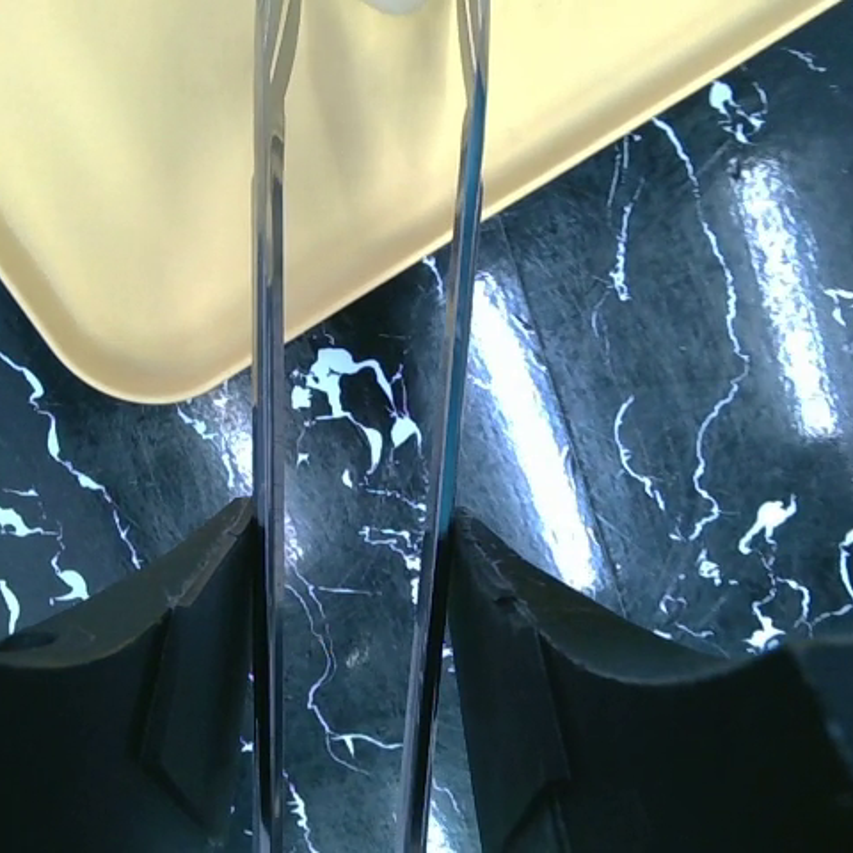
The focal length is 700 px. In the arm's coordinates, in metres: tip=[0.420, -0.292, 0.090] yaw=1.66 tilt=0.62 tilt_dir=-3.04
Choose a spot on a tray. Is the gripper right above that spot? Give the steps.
Tray: pixel (79, 128)
Spot straight below the gripper: (359, 435)
Gap right in the image ≈ -0.080 m
Gap up in the image ≈ 0.091 m
Image right, in the arm's axes = (cos(yaw), sin(yaw)) = (cos(1.66), sin(1.66)) = (-0.089, 0.996)
Image up, in the arm's axes = (-sin(yaw), cos(yaw)) = (-0.996, -0.089)
Move = gap right × image right + gap up × image up = -0.080 × (-0.089, 0.996) + 0.091 × (-0.996, -0.089) = (-0.084, -0.088) m
New position = tip + move = (0.420, -0.292) + (-0.084, -0.088) = (0.336, -0.380) m
Distance to move = √((-0.084)² + (-0.088)²) = 0.122 m
Lined up (within 0.02 m)? 0.122 ≥ 0.02, so no
